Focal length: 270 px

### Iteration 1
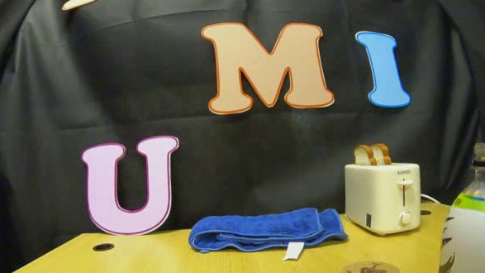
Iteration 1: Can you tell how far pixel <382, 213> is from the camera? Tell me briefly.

0.437 metres.

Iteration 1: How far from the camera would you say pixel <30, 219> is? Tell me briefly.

Roughly 0.546 metres.


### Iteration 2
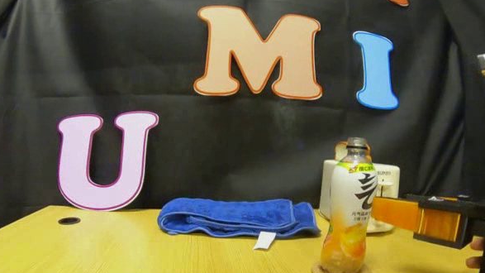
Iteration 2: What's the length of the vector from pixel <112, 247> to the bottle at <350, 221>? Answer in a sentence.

I'd say 0.363 metres.


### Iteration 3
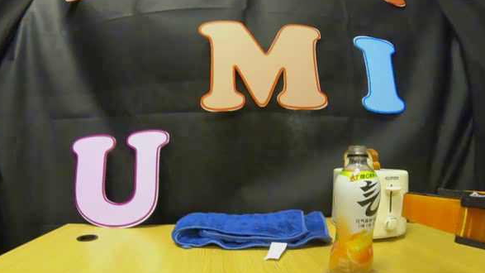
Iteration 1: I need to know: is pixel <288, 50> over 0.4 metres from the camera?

yes

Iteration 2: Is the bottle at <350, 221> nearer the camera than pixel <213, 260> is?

yes

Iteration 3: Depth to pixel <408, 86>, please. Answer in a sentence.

Pixel <408, 86> sits about 0.692 metres away.

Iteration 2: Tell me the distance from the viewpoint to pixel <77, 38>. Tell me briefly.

Around 0.630 metres.

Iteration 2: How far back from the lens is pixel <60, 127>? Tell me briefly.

About 0.604 metres.

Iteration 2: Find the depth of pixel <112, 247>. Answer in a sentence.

Pixel <112, 247> sits about 0.359 metres away.

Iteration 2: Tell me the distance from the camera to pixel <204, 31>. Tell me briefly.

Roughly 0.673 metres from the viewpoint.

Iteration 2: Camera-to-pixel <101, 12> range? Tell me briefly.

Approximately 0.642 metres.

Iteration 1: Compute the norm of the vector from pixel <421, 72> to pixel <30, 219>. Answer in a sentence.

It's about 1.275 metres.

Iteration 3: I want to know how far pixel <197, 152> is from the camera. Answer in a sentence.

The camera is 0.676 metres from pixel <197, 152>.

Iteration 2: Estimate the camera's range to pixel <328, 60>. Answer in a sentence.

That's 0.706 metres.

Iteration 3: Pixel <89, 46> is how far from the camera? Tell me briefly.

Depth: 0.691 metres.

